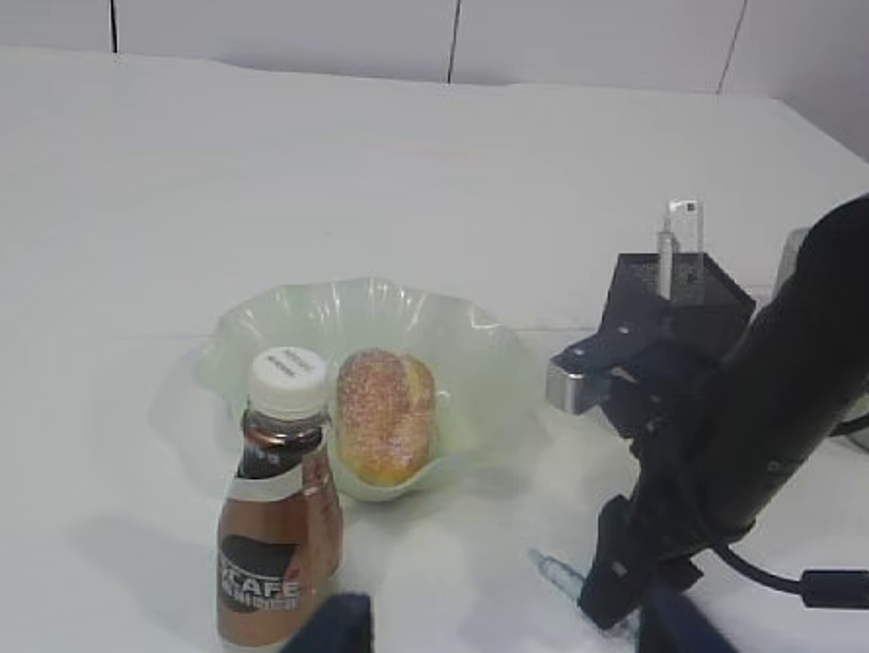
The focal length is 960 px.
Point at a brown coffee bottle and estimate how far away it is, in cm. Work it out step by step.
Location: (281, 523)
Edges: (225, 504), (340, 507)
Apparent span = √((340 − 225)² + (507 − 504)²) = 115 px
Real span ≈ 5.0 cm
Depth = focal length × real span / apparent span = 960 × 5.0 / 115 = 41.7 cm
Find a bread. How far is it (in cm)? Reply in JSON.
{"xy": [384, 390], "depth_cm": 56.9}
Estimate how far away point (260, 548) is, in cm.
42.3
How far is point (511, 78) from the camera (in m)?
1.281
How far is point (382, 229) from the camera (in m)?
0.880
